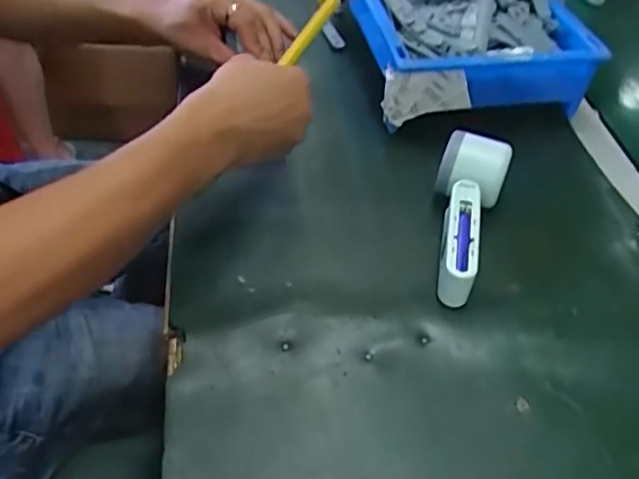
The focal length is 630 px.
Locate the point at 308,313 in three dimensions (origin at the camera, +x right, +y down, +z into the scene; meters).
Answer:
(-0.008, 0.056, 0.478)

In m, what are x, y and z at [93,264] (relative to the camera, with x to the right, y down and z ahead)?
(-0.141, 0.016, 0.394)

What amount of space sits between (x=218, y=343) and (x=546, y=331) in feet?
0.806

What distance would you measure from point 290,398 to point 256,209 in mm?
178

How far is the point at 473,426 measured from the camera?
0.425 metres

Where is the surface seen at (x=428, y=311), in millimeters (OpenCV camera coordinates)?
(83, 55, 484)

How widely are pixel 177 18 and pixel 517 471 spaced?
0.543 m

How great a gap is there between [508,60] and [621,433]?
0.380 m

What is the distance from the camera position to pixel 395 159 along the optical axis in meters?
0.605

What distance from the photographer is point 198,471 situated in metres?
0.385

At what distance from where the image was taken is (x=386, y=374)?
44.8cm

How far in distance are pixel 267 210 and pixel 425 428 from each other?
0.223 meters

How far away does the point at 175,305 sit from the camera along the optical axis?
0.473 m

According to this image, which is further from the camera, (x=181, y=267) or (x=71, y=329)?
(x=71, y=329)

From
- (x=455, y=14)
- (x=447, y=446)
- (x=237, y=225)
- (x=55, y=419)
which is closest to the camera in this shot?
(x=447, y=446)

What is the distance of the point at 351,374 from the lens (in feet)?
1.459

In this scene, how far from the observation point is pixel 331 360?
17.56 inches

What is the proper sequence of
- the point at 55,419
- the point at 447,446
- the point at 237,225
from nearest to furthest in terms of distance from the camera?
1. the point at 447,446
2. the point at 237,225
3. the point at 55,419

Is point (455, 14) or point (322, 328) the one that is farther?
point (455, 14)

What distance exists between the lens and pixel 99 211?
0.402m

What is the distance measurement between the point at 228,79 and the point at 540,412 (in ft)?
1.110

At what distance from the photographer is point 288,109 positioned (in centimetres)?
52.8

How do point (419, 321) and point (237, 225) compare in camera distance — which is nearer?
point (419, 321)
